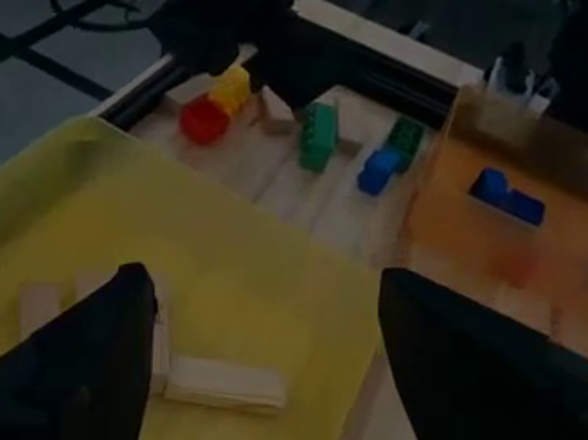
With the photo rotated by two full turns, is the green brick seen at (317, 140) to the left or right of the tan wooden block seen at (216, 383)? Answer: Right
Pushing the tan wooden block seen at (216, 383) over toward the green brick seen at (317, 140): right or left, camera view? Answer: Right
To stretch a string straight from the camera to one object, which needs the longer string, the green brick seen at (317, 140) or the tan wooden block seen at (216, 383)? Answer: The green brick
